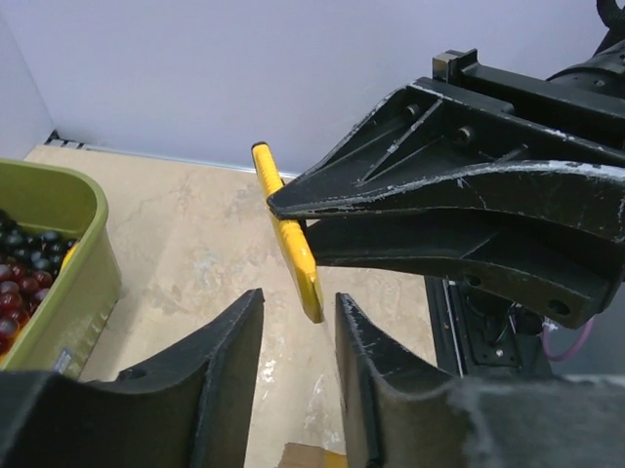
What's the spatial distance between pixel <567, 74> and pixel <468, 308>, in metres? About 0.466 metres.
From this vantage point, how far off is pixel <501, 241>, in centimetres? The depth is 15.3 centimetres.
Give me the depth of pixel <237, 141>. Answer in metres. I'd estimate 0.736 metres.
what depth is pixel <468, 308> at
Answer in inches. Its depth is about 22.6 inches.
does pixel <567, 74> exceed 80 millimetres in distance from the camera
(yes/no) yes
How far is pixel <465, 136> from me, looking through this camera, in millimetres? Estimated at 149 millimetres.
